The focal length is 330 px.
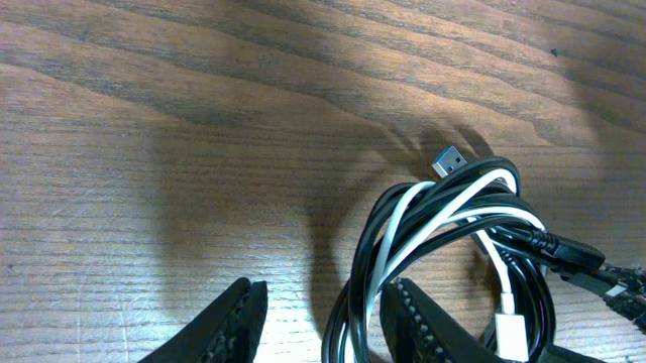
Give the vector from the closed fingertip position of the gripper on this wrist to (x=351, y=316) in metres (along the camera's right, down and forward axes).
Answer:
(0.010, 0.011, 0.014)

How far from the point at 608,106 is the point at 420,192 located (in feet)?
0.467

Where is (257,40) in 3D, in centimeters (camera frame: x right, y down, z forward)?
(-2.7, -5.6, 13.0)

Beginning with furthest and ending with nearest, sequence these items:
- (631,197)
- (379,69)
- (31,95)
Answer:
1. (631,197)
2. (379,69)
3. (31,95)

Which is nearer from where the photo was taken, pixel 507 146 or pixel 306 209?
pixel 306 209

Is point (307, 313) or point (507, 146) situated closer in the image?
point (307, 313)

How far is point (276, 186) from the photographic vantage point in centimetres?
13.3

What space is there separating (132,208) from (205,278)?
0.124 feet

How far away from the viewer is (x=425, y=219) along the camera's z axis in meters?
0.117

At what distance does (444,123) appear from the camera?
6.00 inches

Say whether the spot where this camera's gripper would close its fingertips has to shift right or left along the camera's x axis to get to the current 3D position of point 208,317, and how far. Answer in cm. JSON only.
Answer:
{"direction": "left", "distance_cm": 2.4}

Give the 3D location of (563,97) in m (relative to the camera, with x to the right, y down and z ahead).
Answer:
(0.125, -0.045, 0.171)

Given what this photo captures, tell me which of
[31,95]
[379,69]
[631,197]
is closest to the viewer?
[31,95]

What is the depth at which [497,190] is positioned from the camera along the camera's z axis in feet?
0.434

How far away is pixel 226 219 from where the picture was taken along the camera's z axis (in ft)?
0.421

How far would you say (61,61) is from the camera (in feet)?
0.370

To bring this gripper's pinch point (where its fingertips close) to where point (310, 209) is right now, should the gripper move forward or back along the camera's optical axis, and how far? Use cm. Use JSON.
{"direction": "forward", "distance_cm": 4.2}

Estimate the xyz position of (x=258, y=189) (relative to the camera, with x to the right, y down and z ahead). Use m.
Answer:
(-0.027, 0.003, 0.131)

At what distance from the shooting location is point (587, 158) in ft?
0.578

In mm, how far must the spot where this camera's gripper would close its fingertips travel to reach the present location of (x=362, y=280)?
21

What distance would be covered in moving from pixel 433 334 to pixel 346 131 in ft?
0.302

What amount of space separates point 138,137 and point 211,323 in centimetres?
8.3

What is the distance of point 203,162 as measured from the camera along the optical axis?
0.412 ft

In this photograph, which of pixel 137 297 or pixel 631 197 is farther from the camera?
pixel 631 197

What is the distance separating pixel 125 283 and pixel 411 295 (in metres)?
0.103

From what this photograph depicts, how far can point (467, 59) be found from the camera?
0.155 m

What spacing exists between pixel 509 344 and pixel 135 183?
0.165m
